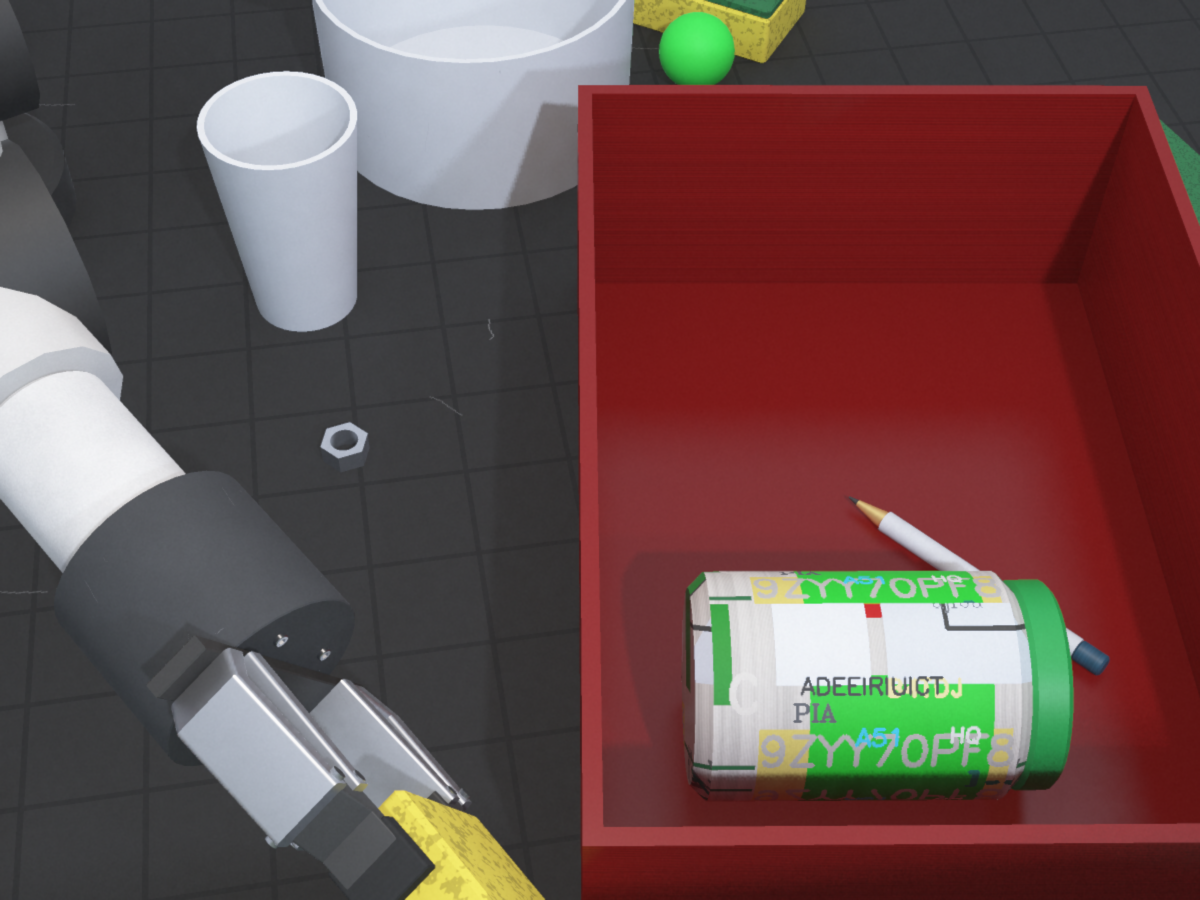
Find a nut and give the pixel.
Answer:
(344, 438)

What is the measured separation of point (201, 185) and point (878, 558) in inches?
16.49

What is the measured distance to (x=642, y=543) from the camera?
725 millimetres

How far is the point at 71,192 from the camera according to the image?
86.0 centimetres

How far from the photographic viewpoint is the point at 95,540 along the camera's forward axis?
20.69 inches

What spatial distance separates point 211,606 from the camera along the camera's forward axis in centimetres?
51.2

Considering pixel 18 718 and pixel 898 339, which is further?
pixel 898 339

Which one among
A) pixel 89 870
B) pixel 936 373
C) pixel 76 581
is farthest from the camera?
pixel 936 373

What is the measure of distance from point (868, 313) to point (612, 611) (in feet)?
0.733

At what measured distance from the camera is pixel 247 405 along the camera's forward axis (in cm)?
78.1

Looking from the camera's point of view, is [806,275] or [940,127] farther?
[806,275]

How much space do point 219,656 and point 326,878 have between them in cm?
16.9

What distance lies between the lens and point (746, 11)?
941 millimetres

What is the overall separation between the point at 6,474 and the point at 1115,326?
50.1 cm

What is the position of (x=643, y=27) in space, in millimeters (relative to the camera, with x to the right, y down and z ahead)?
(26, -252, 986)

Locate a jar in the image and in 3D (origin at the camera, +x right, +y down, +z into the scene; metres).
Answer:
(873, 686), at (0.097, 0.084, 0.584)

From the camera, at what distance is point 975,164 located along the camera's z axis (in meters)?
0.780

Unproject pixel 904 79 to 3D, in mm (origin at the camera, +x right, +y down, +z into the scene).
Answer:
(176, -214, 955)

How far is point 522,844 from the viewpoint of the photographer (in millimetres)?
632
